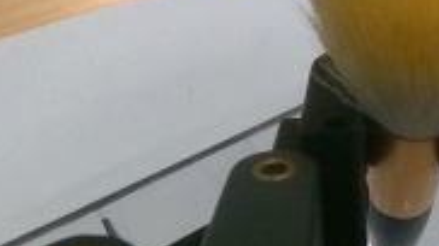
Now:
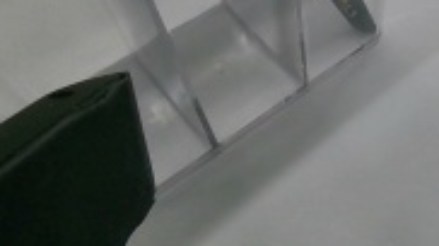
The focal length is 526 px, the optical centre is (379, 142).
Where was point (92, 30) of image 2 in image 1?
out of view
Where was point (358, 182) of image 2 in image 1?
out of view
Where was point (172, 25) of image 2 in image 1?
out of view
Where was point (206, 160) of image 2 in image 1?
out of view
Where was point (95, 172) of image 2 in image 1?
on the gripper
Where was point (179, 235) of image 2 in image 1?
out of view
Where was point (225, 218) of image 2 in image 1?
out of view
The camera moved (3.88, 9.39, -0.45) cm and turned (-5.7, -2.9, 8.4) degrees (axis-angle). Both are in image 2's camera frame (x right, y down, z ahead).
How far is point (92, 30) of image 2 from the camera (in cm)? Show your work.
Match in image 1: out of view, so can't triangulate
Estimated depth ≈ 11.6 cm
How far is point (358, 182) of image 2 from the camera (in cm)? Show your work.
Match in image 1: out of view, so can't triangulate
Estimated depth ≈ 18.8 cm
